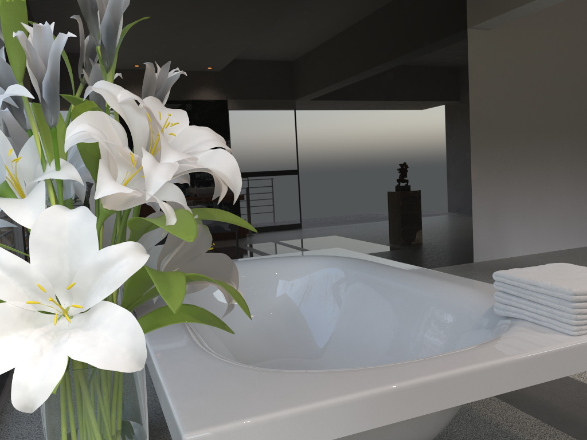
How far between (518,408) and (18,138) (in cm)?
202

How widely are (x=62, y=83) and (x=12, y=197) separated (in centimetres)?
346

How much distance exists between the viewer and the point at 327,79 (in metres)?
4.43

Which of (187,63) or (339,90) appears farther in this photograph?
(339,90)

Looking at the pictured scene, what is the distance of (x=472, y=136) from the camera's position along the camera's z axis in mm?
5050

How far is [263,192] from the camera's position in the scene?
4.26m

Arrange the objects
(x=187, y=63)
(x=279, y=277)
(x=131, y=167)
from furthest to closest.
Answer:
1. (x=187, y=63)
2. (x=279, y=277)
3. (x=131, y=167)

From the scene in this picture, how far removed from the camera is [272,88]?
13.9 feet

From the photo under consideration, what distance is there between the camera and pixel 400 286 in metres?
2.28

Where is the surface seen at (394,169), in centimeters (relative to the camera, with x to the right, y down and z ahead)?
(94, -42, 473)

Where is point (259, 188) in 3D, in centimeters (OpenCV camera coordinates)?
(-28, -22, 425)

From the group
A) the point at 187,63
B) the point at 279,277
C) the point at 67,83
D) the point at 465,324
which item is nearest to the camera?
the point at 465,324

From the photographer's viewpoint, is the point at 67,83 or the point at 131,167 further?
the point at 67,83

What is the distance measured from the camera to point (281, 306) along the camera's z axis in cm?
282

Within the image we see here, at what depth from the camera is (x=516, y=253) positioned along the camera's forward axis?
17.6ft

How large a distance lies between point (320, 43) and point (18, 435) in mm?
3594

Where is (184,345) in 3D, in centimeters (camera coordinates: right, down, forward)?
(-31, 37, 145)

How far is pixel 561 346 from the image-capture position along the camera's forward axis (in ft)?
4.25

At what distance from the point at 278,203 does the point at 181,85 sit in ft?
4.03

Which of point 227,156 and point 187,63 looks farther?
point 187,63

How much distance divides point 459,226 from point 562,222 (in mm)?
1409

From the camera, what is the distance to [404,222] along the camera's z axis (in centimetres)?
480

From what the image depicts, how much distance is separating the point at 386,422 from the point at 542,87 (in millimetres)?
5229
